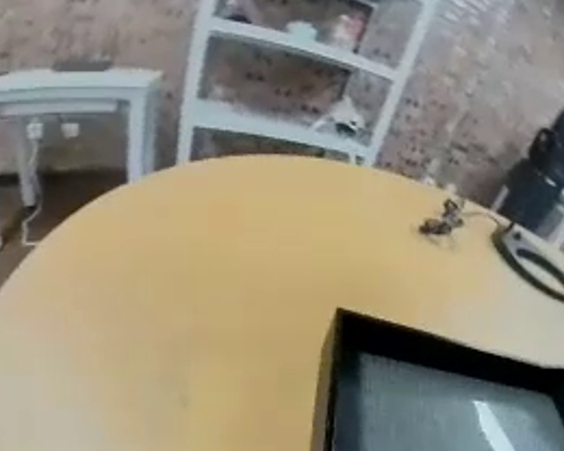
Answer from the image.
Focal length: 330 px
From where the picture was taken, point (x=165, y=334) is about 0.21 m away.
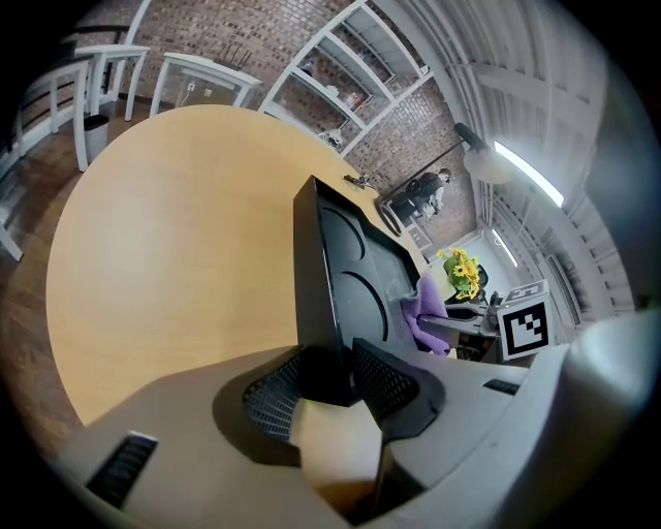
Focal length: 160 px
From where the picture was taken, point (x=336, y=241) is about 0.16 m away.
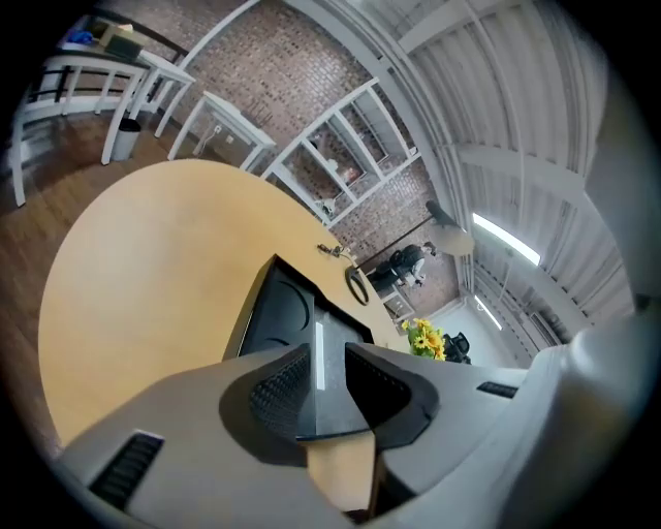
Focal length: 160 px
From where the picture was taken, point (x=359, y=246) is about 2.89 m away.
